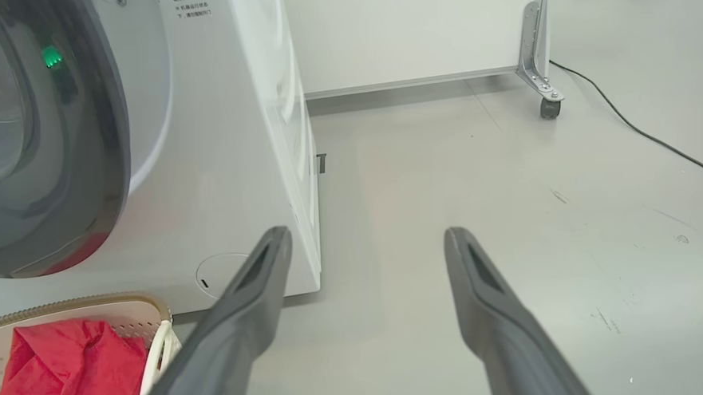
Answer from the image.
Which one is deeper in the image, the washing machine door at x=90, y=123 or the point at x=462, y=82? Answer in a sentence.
Of the point at x=462, y=82 and the washing machine door at x=90, y=123, the one with the larger depth is the point at x=462, y=82.
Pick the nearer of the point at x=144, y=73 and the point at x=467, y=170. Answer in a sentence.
In this photo, of the point at x=144, y=73 and the point at x=467, y=170, the one closer to the camera is the point at x=144, y=73.
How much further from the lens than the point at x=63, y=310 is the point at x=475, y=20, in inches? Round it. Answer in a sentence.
How much farther the point at x=475, y=20 is than the point at x=63, y=310 from the camera: 18 in.
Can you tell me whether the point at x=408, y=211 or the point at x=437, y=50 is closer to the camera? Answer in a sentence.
In the comparison between the point at x=408, y=211 and the point at x=437, y=50, the closer to the camera is the point at x=408, y=211.
